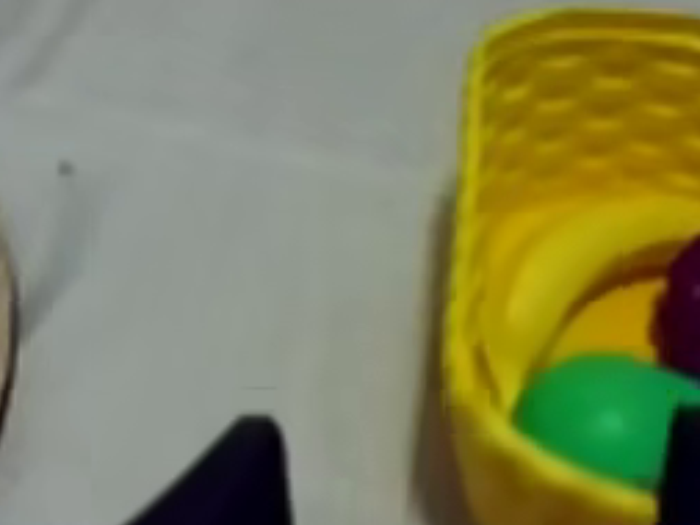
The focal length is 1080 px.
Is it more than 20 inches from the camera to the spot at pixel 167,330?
No.

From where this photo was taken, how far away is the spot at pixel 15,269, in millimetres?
Approximately 427 millimetres.

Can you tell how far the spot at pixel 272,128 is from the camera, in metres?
Approximately 0.487 metres.

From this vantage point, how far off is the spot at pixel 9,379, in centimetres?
Approximately 38.6 centimetres.

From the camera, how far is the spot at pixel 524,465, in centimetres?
Approximately 27.2 centimetres.

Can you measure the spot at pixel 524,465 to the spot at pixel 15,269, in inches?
Approximately 9.6 inches.

